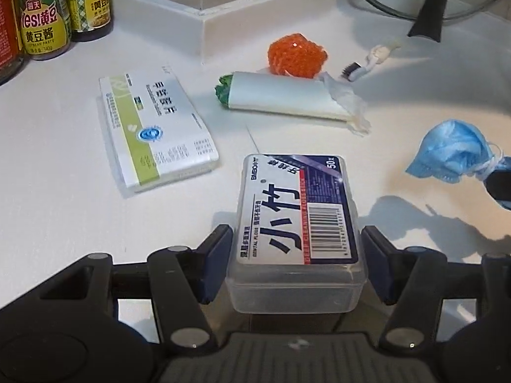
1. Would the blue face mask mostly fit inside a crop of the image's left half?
no
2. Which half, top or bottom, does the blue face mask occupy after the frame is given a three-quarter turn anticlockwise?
bottom
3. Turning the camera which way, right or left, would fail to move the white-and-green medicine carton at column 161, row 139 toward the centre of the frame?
right
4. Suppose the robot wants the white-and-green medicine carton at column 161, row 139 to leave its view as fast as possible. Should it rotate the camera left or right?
right
